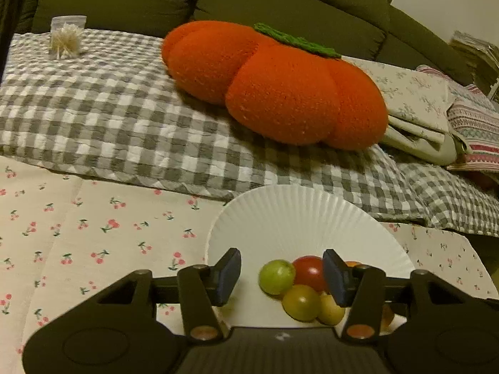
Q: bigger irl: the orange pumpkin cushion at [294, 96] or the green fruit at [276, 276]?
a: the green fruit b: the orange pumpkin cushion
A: b
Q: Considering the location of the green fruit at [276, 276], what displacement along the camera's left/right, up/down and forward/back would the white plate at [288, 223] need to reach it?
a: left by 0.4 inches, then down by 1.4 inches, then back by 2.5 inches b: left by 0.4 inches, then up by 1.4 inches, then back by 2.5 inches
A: a
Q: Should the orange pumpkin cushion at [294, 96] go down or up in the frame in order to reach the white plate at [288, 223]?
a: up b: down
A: b
